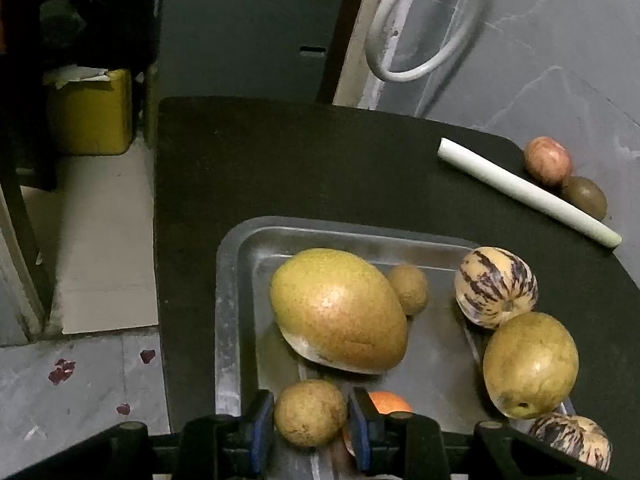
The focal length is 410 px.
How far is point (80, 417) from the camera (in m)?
0.851
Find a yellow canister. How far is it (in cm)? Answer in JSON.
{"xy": [92, 111], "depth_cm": 126.2}
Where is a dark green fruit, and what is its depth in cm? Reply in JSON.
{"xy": [584, 196], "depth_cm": 38.7}
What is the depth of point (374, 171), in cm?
35.2
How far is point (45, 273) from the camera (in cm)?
95.9
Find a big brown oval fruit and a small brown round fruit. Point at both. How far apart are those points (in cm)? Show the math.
Big brown oval fruit: at (338, 310), depth ~ 17.7 cm
Small brown round fruit: at (310, 421), depth ~ 15.8 cm
Gap across the image ~ 4.5 cm
Depth gap = 17.7 - 15.8 = 1.9 cm
Distance = sqrt(gap across the image**2 + depth gap**2) = sqrt(4.5**2 + 1.9**2) = 4.9 cm
